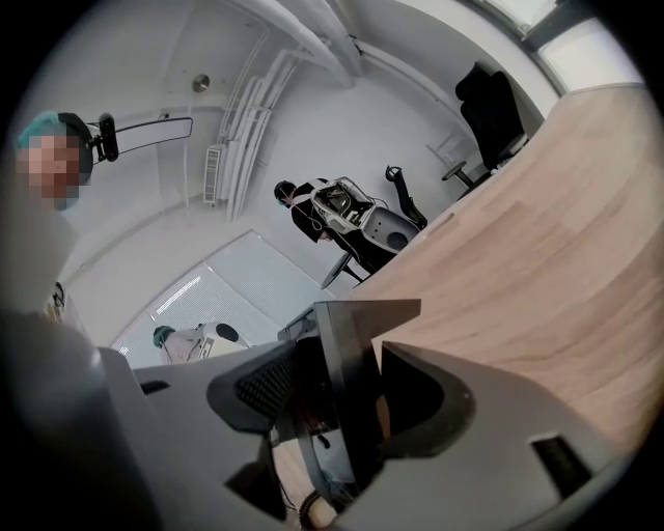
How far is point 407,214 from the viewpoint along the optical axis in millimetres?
1610

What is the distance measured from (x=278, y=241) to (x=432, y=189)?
2561mm

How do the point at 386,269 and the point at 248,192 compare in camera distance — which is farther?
the point at 248,192

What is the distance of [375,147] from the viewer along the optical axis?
1.591 m

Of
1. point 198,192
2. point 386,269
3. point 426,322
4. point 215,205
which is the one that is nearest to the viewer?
point 426,322

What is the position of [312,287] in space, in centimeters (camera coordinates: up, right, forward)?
(-39.6, -38.8, 276.6)

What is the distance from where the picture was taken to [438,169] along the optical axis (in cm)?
144.9

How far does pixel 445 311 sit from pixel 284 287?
8.085ft

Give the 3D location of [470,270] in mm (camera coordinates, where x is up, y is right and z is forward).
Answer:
(-8, 241, 228)

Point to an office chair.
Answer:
[493, 115]

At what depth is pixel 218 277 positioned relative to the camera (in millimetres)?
1952

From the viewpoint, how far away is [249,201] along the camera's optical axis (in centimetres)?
264.1

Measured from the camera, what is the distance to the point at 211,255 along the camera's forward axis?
2.030 metres

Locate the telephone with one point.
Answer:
[353, 385]

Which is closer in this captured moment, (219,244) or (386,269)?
(386,269)

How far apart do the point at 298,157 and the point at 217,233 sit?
1.781 metres

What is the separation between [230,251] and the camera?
2252mm

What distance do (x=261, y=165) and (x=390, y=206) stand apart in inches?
83.82

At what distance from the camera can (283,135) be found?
183.5 centimetres
